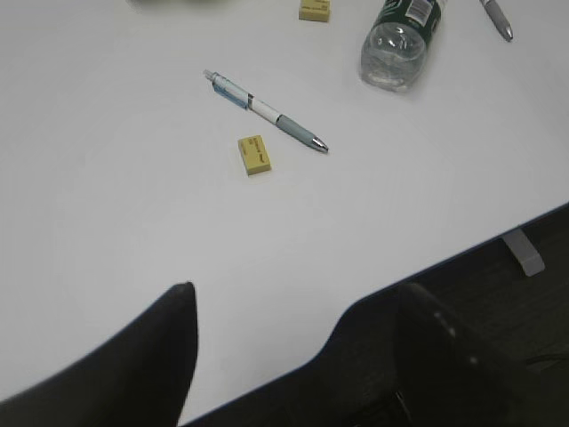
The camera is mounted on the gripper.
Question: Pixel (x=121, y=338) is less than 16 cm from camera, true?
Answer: yes

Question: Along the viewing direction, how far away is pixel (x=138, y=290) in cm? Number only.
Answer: 33.2

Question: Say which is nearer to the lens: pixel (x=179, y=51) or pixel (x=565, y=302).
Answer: pixel (x=179, y=51)

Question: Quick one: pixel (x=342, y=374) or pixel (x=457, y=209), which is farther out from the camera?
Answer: pixel (x=342, y=374)

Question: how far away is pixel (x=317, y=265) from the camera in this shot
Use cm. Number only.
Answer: 34.6

